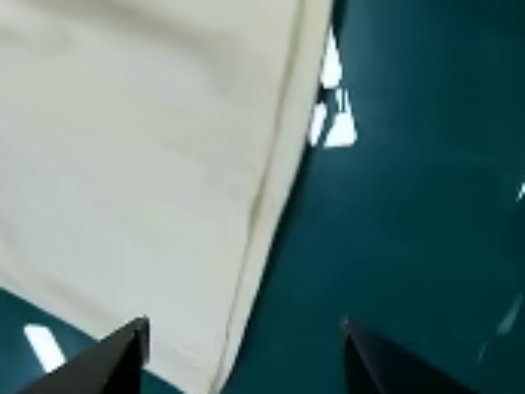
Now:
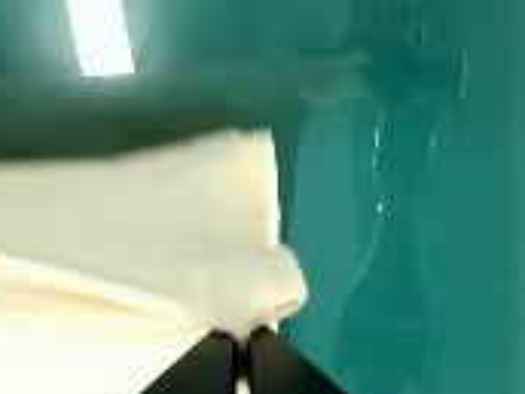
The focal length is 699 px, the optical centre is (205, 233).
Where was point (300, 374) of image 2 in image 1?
on the gripper
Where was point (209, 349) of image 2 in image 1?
on the gripper
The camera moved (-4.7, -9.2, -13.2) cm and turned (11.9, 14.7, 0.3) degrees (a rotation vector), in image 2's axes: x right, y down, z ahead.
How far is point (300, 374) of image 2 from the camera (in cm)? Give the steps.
Match in image 1: it moves with the camera, so can't triangulate
Depth by eye: about 13.5 cm
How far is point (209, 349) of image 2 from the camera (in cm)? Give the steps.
Match in image 1: it moves with the camera, so can't triangulate
Depth by eye: about 14.6 cm
